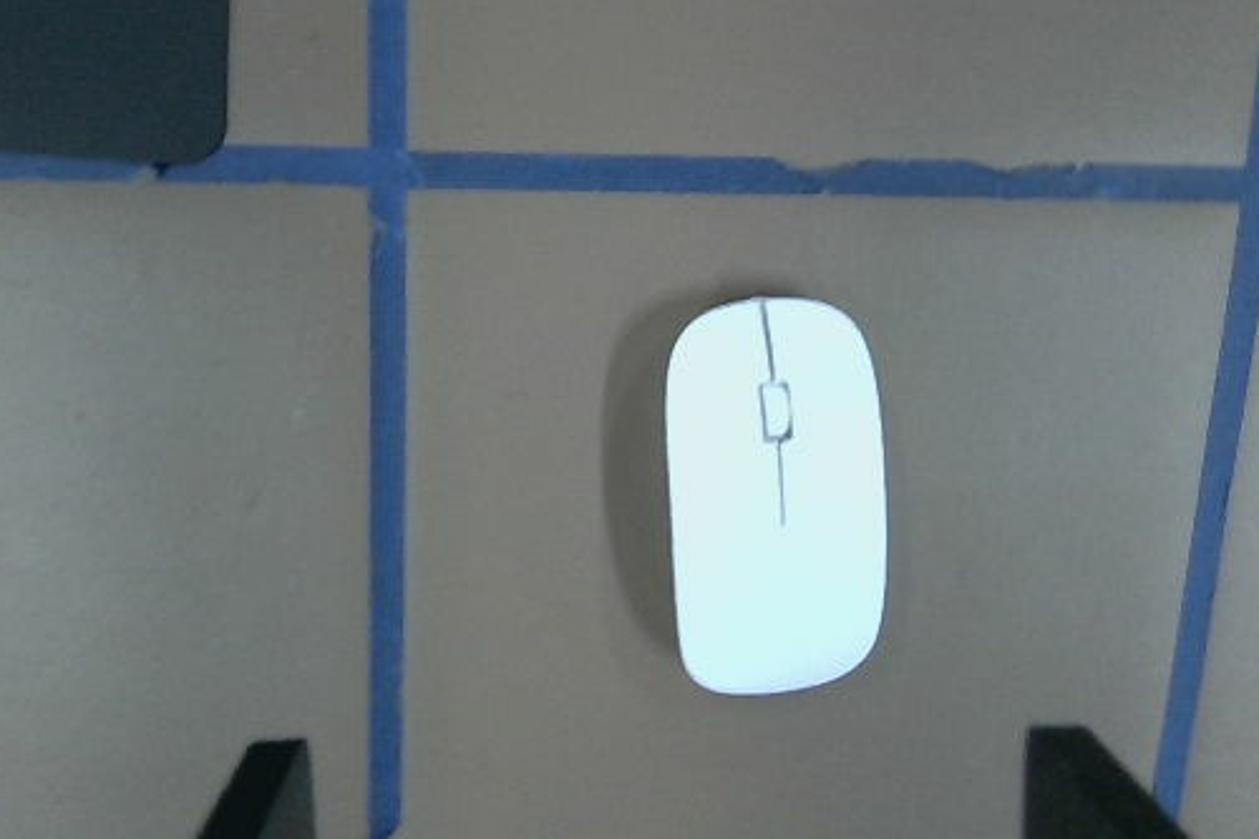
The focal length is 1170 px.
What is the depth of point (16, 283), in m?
0.305
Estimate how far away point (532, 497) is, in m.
0.328
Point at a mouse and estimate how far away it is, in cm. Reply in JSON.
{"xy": [774, 409], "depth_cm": 30.4}
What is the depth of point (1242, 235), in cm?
32.6
